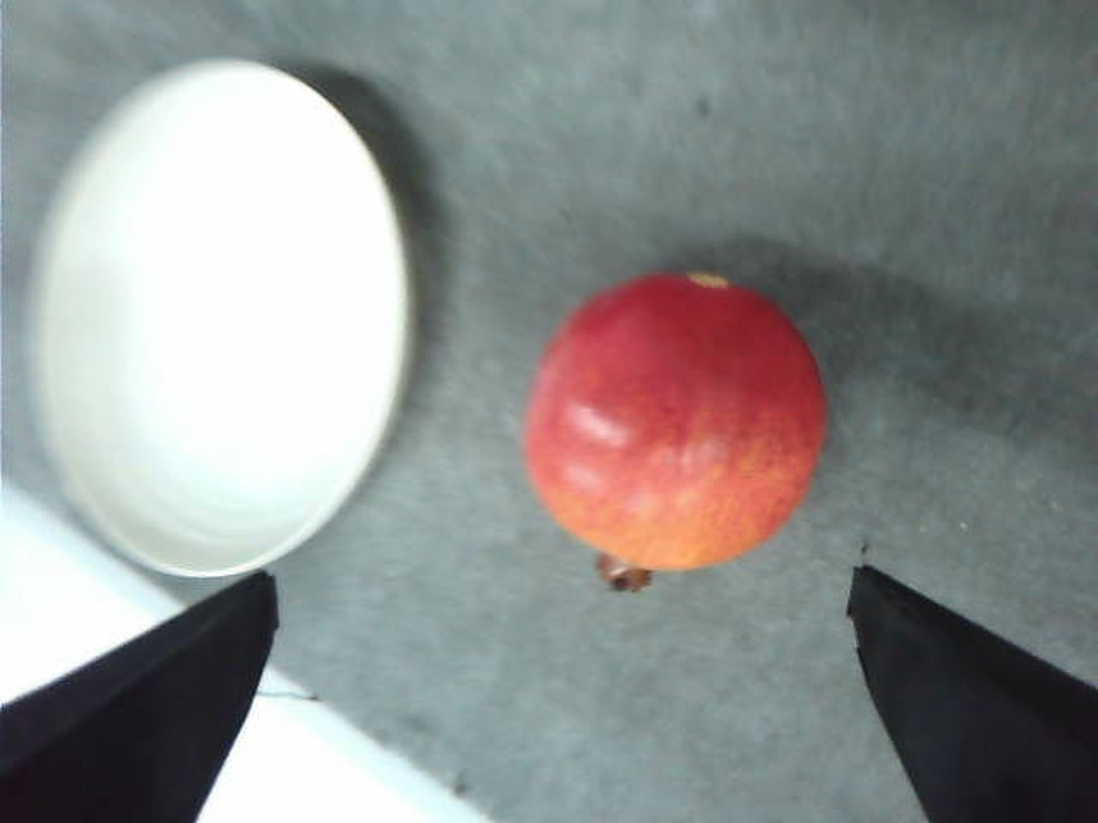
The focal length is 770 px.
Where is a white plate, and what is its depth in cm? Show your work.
Pixel: (223, 321)
Edge pixels: (221, 60), (221, 573)
Size in the image = 573 - 60 = 513 px
Physical size ≈ 20.1 cm
Depth = focal length * physical size / size in the image = 770 * 20.1 / 513 = 30.2 cm
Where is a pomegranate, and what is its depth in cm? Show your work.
Pixel: (676, 415)
Edge pixels: (529, 469), (817, 373)
Size in the image = sqrt((817 - 529)^2 + (469 - 373)^2) = 304 px
Physical size ≈ 7.7 cm
Depth = focal length * physical size / size in the image = 770 * 7.7 / 304 = 19.5 cm
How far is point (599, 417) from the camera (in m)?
0.184
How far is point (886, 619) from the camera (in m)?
0.108
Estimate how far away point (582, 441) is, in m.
0.186
